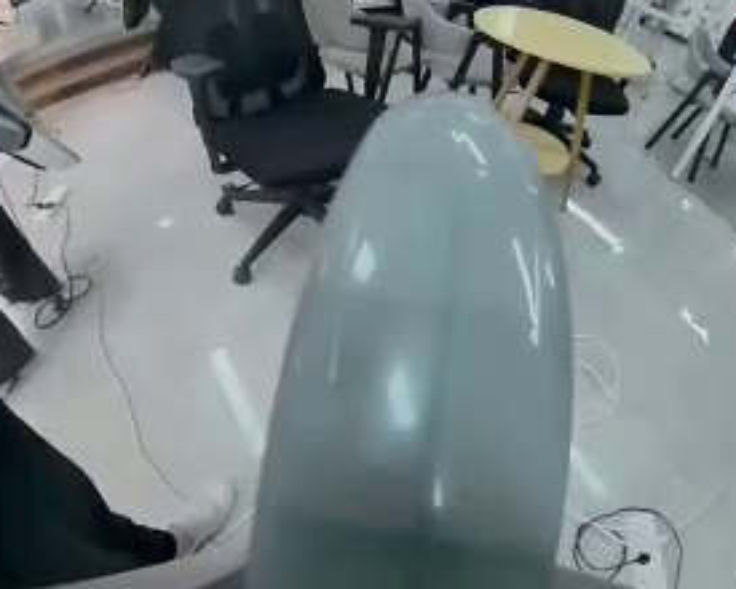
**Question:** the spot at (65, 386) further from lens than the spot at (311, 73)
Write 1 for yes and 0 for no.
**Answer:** 0

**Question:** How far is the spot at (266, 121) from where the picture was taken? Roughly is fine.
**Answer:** 1.2 meters

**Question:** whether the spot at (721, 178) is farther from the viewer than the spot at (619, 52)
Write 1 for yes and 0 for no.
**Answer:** 1

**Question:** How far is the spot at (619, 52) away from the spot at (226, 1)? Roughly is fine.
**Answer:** 1.2 meters

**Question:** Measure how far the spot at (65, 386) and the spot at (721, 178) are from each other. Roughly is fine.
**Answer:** 3.5 meters

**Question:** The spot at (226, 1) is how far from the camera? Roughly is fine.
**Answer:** 1.1 meters

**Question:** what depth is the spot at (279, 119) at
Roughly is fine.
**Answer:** 1.2 meters

